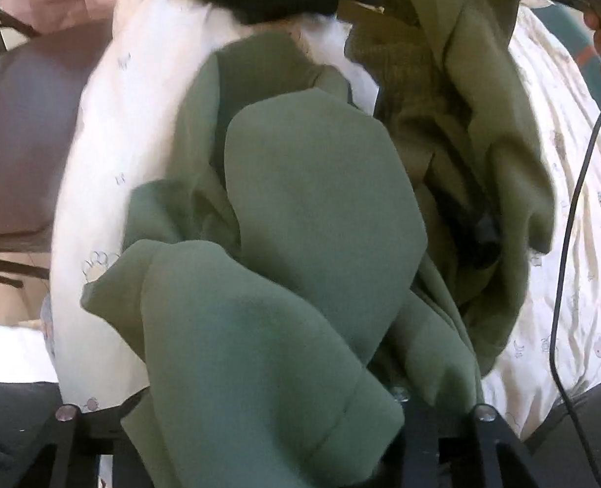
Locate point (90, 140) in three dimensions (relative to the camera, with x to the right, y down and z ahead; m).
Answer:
(-0.182, -0.095, 0.208)

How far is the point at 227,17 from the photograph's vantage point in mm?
274

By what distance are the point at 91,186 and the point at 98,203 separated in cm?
1.9

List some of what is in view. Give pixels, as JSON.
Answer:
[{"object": "green pants", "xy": [297, 249]}, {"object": "black cable", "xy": [577, 192]}]

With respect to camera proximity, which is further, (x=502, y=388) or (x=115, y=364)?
(x=502, y=388)

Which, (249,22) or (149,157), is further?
(249,22)

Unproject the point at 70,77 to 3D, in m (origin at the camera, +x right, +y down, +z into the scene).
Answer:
(-0.295, -0.229, 0.267)

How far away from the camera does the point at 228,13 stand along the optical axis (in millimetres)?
276

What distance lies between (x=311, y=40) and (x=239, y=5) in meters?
0.098

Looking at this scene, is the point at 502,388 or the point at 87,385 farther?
the point at 502,388

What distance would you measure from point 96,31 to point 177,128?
12.25 inches

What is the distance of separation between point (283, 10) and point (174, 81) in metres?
0.161

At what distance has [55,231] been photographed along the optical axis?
190mm

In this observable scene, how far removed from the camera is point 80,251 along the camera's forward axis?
186mm

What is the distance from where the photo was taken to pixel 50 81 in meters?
0.261

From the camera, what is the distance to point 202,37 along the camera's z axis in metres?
0.253

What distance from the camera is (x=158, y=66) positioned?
9.13 inches

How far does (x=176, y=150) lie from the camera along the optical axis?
216mm
